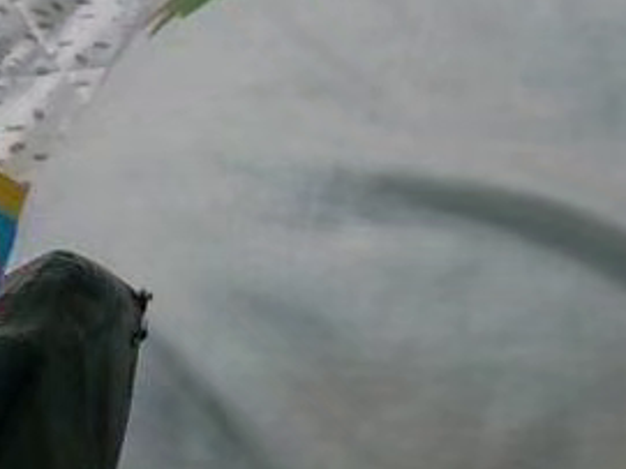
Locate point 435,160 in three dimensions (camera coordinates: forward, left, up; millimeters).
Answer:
(199, -26, 15)

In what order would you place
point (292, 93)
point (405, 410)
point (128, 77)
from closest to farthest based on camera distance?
point (405, 410) → point (292, 93) → point (128, 77)

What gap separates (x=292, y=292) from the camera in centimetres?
19.9

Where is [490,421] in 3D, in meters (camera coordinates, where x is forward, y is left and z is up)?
(0.182, -0.034, -0.037)

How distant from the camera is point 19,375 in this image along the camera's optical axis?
0.072 metres

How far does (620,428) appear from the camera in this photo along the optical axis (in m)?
0.175

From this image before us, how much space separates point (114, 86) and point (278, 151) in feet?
0.254

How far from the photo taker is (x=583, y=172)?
0.189 metres

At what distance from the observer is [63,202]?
0.246 metres

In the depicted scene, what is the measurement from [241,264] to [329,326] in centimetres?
2.5

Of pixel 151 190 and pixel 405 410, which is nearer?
pixel 405 410

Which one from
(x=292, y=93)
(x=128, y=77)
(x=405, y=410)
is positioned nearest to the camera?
(x=405, y=410)

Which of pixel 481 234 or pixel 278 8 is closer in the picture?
pixel 481 234

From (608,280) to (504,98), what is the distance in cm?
4.8

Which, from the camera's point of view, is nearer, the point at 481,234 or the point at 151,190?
the point at 481,234

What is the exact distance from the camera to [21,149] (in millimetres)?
417

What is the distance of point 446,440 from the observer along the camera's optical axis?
18.4 centimetres

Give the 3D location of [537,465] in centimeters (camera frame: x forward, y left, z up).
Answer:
(17.9, -4.3, -4.5)

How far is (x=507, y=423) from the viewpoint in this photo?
181mm

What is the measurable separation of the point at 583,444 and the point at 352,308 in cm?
5.3

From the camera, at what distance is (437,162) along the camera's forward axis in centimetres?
19.8

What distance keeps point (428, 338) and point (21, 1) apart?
1.300ft

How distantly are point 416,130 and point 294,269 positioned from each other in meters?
0.040
